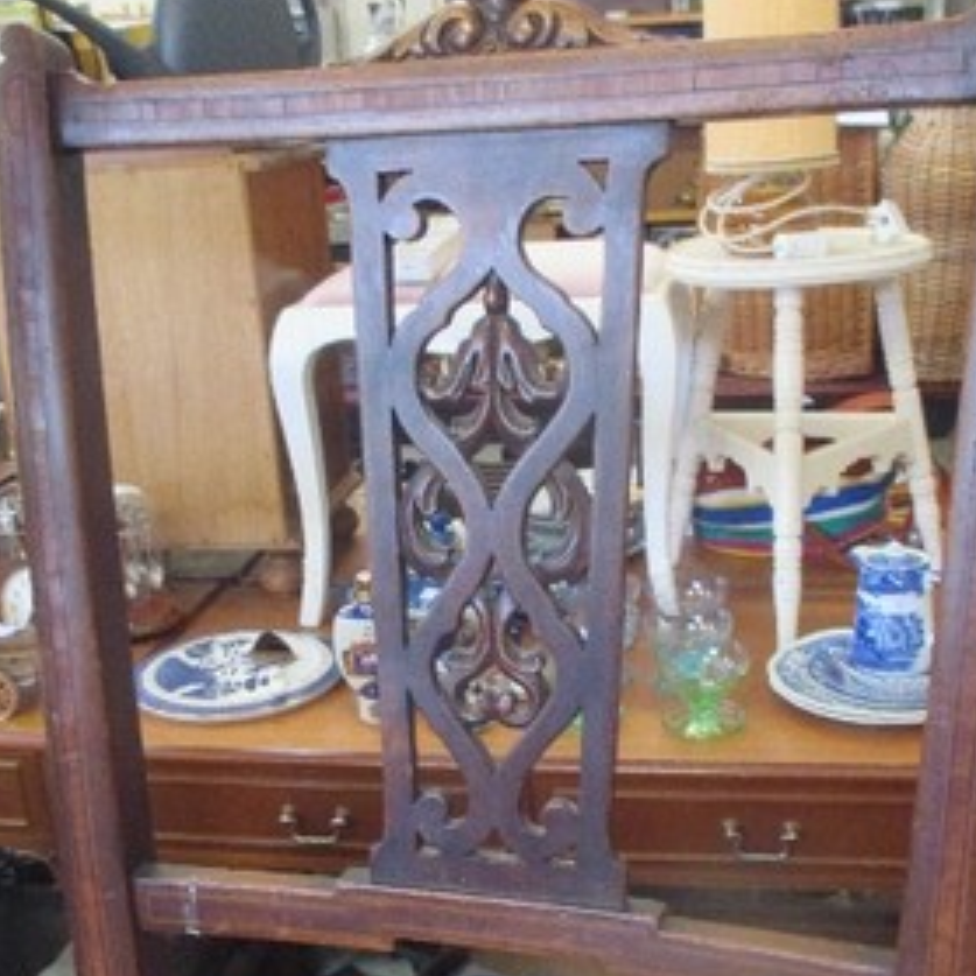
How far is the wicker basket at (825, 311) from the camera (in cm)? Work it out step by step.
Endpoints: (842, 127), (834, 385)
Actual size ≈ 39.8 cm
Size in pixels = √((842 − 834)² + (385 − 127)²) = 258 px
Focal length ≈ 1360 px
Depth = focal length × actual size / size in pixels = 1360 × 39.8 / 258 = 209.8 cm
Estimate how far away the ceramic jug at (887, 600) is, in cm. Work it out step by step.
Endpoints: (892, 541), (891, 675)
Actual size ≈ 10.8 cm
Size in pixels = √((892 − 891)² + (675 − 541)²) = 134 px
Depth = focal length × actual size / size in pixels = 1360 × 10.8 / 134 = 109.6 cm
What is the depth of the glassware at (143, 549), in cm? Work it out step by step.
Endpoints: (126, 482), (141, 600)
Actual size ≈ 11.8 cm
Size in pixels = √((141 − 126)² + (600 − 482)²) = 119 px
Depth = focal length × actual size / size in pixels = 1360 × 11.8 / 119 = 134.9 cm
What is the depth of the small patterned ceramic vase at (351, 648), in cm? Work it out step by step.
Endpoints: (360, 570), (373, 724)
Actual size ≈ 13.2 cm
Size in pixels = √((373 − 360)² + (724 − 570)²) = 155 px
Depth = focal length × actual size / size in pixels = 1360 × 13.2 / 155 = 115.8 cm
